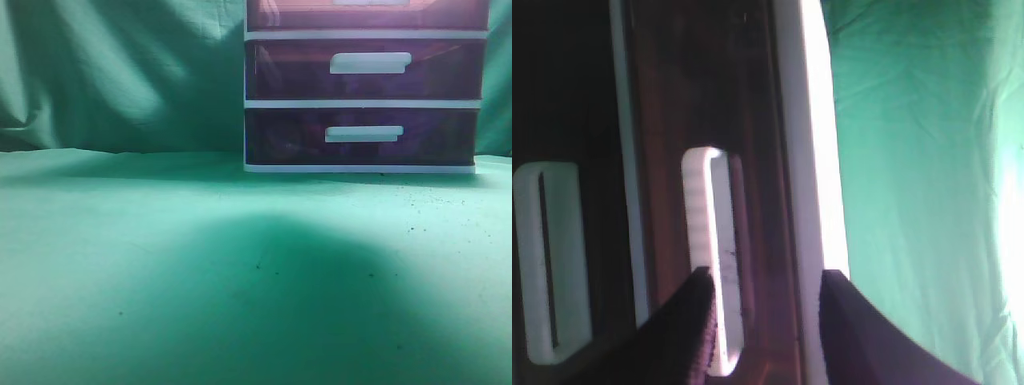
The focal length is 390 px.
[request] Which object has the greater depth, the surface at (793, 58) or the surface at (969, 267)? Tell me briefly.
[reply] The surface at (969, 267) is deeper.
[request] Check if the surface at (689, 175) is closer to camera than the surface at (856, 61).
[reply] yes
[request] For the surface at (776, 266) and the surface at (980, 277), whose distance to the camera is larger? Tell me briefly.
[reply] The surface at (980, 277) is further away.
[request] Estimate how far from the lens the surface at (878, 149) is. Tell me briefly.
[reply] Depth: 43.8 centimetres.
[request] How far is the surface at (969, 267) away from the surface at (878, 149)? Tell me briefly.
[reply] The distance is about 15.8 centimetres.
[request] Roughly how far is the surface at (980, 277) from the surface at (856, 61) in the actual scene? Tell me briefly.
[reply] roughly 27.0 centimetres
